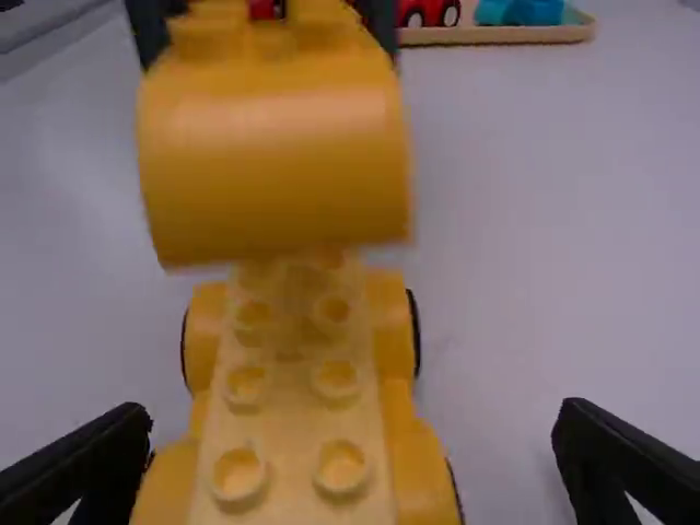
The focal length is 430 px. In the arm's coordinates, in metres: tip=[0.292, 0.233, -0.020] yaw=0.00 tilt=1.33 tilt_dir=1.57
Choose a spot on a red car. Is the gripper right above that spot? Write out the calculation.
Red car: pixel (413, 19)
Going straight down, the gripper lands at: (354, 424)
Gap right in the image ≈ 0.054 m
Gap up in the image ≈ 0.377 m
Image right, in the arm's axes = (cos(yaw), sin(yaw)) = (cos(0.00), sin(0.00)) = (1.000, 0.000)
Image up, in the arm's axes = (-sin(yaw), cos(yaw)) = (0.000, 1.000)
Move = gap right × image right + gap up × image up = 0.054 × (1.000, 0.000) + 0.377 × (0.000, 1.000) = (0.054, 0.377) m
New position = tip + move = (0.292, 0.233) + (0.054, 0.377) = (0.346, 0.610) m
Length of the move = √(0.054² + 0.377²) = 0.381 m
Lined up (within 0.02 m)? 0.381 ≥ 0.02, so no
